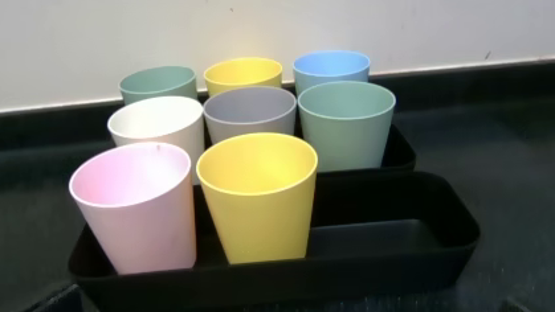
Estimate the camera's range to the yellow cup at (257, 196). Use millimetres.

~242 mm.

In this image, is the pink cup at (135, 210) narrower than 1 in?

Nope.

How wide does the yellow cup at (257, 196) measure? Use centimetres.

~6.6 cm.

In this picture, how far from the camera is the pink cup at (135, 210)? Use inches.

~9.8 in.

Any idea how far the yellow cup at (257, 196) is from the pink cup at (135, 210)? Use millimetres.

~72 mm.

